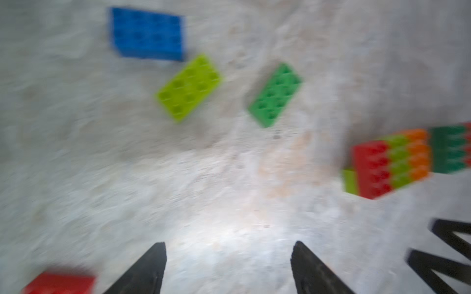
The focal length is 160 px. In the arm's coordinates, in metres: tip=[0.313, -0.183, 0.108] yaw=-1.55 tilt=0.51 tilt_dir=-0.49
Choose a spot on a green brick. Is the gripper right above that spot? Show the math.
Green brick: pixel (267, 106)
Spot straight below the gripper: (206, 198)
Offset right in the image ≈ 0.065 m
Offset up in the image ≈ 0.097 m
Image right, in the arm's axes = (cos(yaw), sin(yaw)) = (cos(-1.55), sin(-1.55)) = (0.021, -1.000)
Image up, in the arm's axes = (-sin(yaw), cos(yaw)) = (1.000, 0.021)
Move = offset right × image right + offset up × image up = 0.065 × (0.021, -1.000) + 0.097 × (1.000, 0.021) = (0.098, -0.063) m
Goal = tip + move = (0.313, -0.183) + (0.098, -0.063) = (0.411, -0.246) m
Distance to move = √(0.098² + (-0.063)²) = 0.117 m
Lined up (within 0.02 m)? 0.117 ≥ 0.02, so no
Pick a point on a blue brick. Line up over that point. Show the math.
Blue brick: pixel (146, 34)
Spot straight below the gripper: (206, 198)
Offset right in the image ≈ -0.056 m
Offset up in the image ≈ 0.151 m
Image right, in the arm's axes = (cos(yaw), sin(yaw)) = (cos(-1.55), sin(-1.55)) = (0.021, -1.000)
Image up, in the arm's axes = (-sin(yaw), cos(yaw)) = (1.000, 0.021)
Move = offset right × image right + offset up × image up = -0.056 × (0.021, -1.000) + 0.151 × (1.000, 0.021) = (0.150, 0.059) m
Goal = tip + move = (0.313, -0.183) + (0.150, 0.059) = (0.463, -0.124) m
Distance to move = √(0.150² + 0.059²) = 0.161 m
Lined up before the move (within 0.02 m)? 0.161 ≥ 0.02, so no
